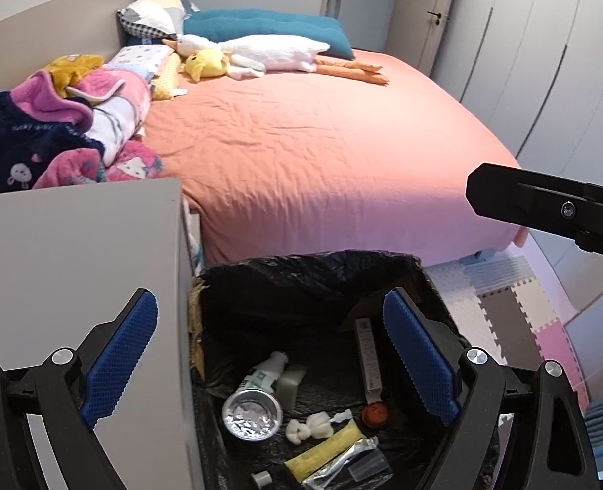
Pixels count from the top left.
- How far back from the lens is the round foil-bottomed cup located at (252, 413)?
a. 40.8 centimeters b. 65.6 centimeters c. 25.4 centimeters
- a.
- How far back from the lens is the grey counter located at (47, 259)?
a. 46.0 centimeters b. 23.5 centimeters
- b.
- How far back from the lens is the knotted white tissue wad located at (313, 428)?
a. 30.1 centimeters b. 43.4 centimeters
- b.
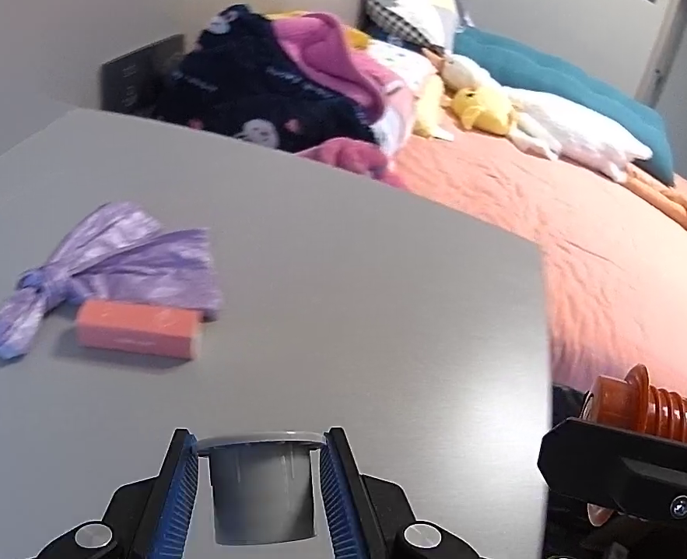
- How far back from the lens is the small orange box located at (137, 325)?
a. 47.4 centimeters b. 23.3 centimeters
- b.
- How far back from the lens is the orange threaded cap located at (644, 406)?
a. 3.5 centimeters b. 9.9 centimeters c. 5.8 centimeters
- b.
- How far back from the lens is the knotted purple bag located at (113, 272)?
a. 14.7 centimeters b. 26.8 centimeters
- b.
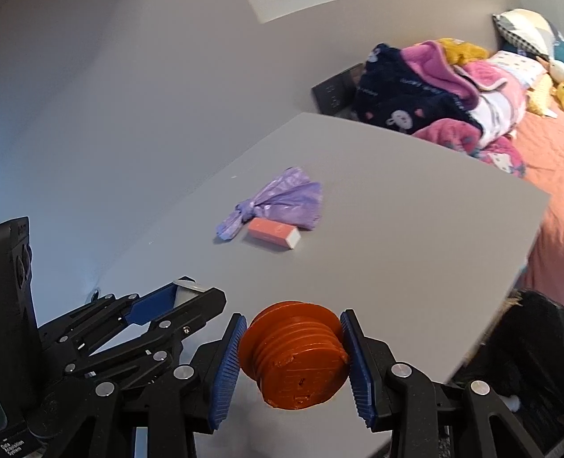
- How far back from the lens is the spot at pixel (175, 169)?
a. 29.9 centimeters b. 48.1 centimeters
- b.
- How far back from the lens is the orange threaded cap located at (297, 357)?
a. 4.4 centimeters b. 14.8 centimeters c. 8.1 centimeters
- c.
- How far back from the lens is the purple bag located at (284, 201)?
a. 14.2 centimeters b. 35.9 centimeters c. 22.5 centimeters d. 57.2 centimeters
- b.
